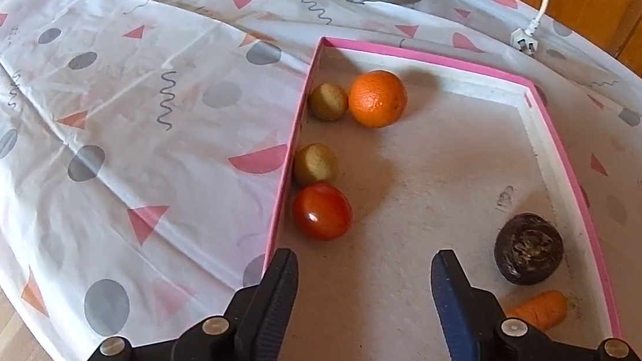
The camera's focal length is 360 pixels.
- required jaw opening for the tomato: 28 mm.
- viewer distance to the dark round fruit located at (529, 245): 178 mm.
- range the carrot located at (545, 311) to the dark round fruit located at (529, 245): 38 mm.
